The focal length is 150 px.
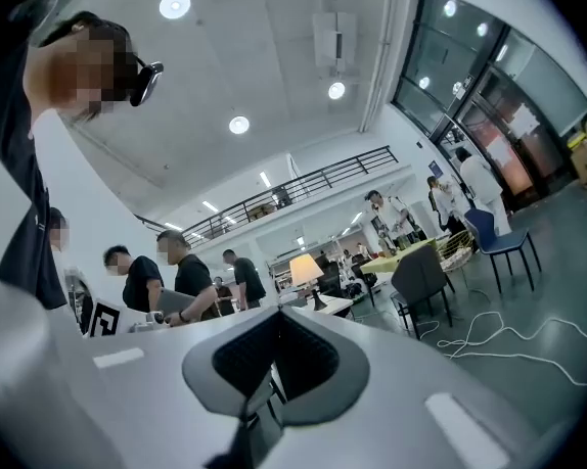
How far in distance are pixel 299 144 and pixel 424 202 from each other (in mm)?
4563

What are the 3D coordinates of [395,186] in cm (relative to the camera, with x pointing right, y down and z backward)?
(345.9, -160.5, -462.8)

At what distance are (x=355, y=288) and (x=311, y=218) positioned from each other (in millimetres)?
2269

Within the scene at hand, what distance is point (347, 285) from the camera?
324.1 centimetres

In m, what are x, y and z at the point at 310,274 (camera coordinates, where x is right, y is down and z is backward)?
(0.104, 0.243, -0.927)

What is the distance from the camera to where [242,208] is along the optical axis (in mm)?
4503

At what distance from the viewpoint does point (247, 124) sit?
3.384 m

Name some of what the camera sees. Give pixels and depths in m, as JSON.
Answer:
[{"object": "dark chair", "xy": [420, 275], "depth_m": 0.975}, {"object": "lamp", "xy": [306, 271], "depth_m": 0.940}]

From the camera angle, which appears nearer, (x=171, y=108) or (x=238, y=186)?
(x=171, y=108)

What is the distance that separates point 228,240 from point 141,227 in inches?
98.02

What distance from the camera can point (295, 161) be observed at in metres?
4.910

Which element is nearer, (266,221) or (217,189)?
(266,221)

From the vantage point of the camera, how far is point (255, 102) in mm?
3655

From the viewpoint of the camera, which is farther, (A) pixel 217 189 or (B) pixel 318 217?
(A) pixel 217 189

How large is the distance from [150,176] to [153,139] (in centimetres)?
150.8

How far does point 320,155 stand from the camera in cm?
482.6

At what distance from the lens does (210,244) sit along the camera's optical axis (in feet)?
13.529

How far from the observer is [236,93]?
3.216 metres
